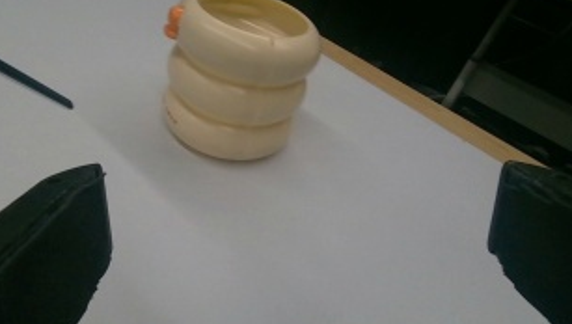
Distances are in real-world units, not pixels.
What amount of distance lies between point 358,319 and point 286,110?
140 mm

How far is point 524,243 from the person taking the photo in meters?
0.08

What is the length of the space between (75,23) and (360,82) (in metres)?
0.31

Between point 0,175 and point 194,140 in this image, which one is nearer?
point 0,175

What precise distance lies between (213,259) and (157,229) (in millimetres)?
38

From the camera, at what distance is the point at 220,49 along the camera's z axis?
24.1cm

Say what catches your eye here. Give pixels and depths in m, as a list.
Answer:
- brush (0, 66): 0.295 m
- pot (241, 73): 0.248 m

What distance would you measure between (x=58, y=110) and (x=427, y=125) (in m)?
0.36

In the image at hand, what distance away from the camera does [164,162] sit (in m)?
0.28

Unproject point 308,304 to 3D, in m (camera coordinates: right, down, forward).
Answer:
(0.012, 0.080, 0.230)

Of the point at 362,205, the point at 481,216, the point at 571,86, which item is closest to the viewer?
the point at 362,205

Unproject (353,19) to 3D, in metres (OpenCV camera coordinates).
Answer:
(0.308, -0.660, 1.874)

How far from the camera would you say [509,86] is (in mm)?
1645

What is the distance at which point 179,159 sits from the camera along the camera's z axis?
28.5cm

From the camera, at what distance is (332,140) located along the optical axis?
364 mm

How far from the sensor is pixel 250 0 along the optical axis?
310 millimetres

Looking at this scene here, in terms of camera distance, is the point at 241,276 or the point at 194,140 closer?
the point at 241,276

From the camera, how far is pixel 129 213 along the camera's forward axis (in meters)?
0.24
